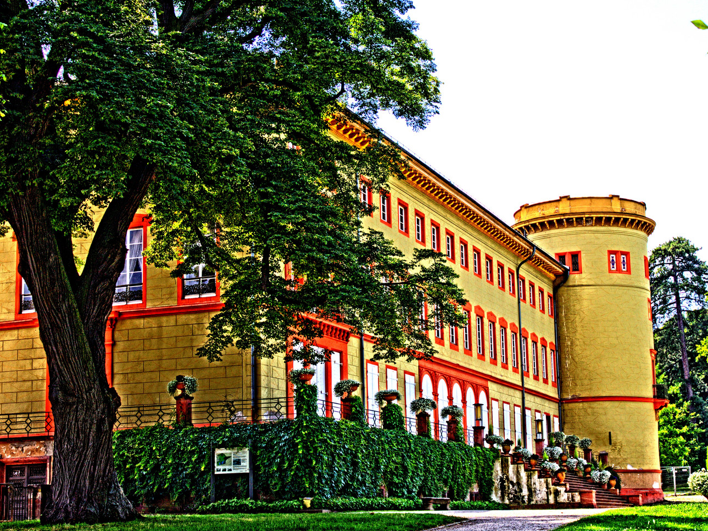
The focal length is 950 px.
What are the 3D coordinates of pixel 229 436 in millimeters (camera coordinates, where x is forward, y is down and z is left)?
(23288, 4195, 3051)

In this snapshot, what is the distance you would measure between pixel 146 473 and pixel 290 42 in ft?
36.4

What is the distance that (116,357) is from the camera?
27.1m

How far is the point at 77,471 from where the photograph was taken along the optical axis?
57.4 feet

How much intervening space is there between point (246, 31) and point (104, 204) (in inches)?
192

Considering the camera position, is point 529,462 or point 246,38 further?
point 529,462

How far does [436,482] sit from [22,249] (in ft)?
51.0

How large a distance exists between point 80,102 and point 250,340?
7.22 meters

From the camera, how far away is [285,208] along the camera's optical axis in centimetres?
1839

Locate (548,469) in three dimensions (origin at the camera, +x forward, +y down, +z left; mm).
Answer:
(39164, 8464, -8055)

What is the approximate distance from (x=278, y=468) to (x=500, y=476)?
14.3 metres

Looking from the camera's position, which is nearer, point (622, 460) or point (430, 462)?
point (430, 462)

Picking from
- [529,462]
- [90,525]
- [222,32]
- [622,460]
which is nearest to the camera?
[90,525]

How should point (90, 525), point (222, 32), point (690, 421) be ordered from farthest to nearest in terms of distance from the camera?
1. point (690, 421)
2. point (222, 32)
3. point (90, 525)

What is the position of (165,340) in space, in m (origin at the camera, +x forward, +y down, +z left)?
(26.71, 2.09, 5.28)

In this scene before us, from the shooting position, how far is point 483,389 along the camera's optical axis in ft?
138

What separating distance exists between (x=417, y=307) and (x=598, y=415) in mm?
34207

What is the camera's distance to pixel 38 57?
53.2 feet

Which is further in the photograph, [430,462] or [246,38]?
[430,462]

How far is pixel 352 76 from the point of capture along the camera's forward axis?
1951cm

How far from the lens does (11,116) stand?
17.1m

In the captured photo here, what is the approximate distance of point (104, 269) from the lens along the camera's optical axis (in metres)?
18.6

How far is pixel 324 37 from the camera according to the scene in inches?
779
